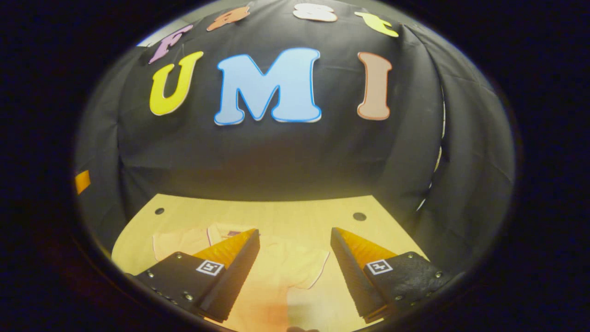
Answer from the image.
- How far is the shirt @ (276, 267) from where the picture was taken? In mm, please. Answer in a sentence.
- The estimated depth of the shirt @ (276, 267) from the camera is 305 mm.
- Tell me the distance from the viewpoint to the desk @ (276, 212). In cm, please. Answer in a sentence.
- Relative to the camera, the desk @ (276, 212) sits at a depth of 54.6 cm.
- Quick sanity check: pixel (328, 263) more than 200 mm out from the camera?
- yes
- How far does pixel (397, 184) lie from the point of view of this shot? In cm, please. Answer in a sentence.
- The range from the camera to pixel (397, 184) is 53.8 cm.
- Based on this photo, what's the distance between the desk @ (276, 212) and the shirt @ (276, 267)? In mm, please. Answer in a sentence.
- The distance of the desk @ (276, 212) from the shirt @ (276, 267) is about 264 mm.
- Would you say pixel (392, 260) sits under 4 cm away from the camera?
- no
